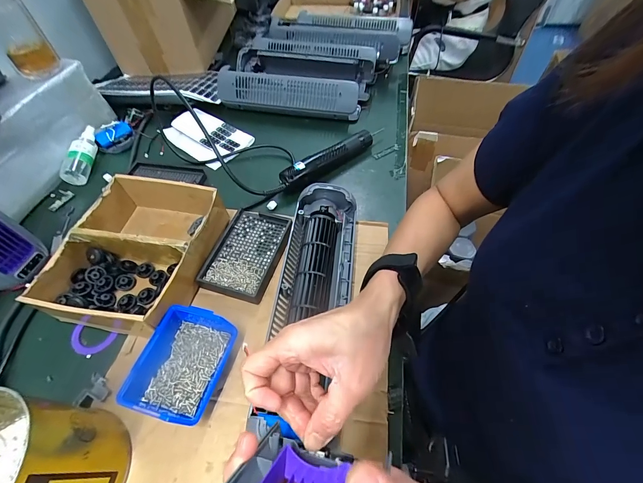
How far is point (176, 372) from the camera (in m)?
0.32
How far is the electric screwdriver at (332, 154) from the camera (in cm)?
56.8
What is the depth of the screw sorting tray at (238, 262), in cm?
45.3
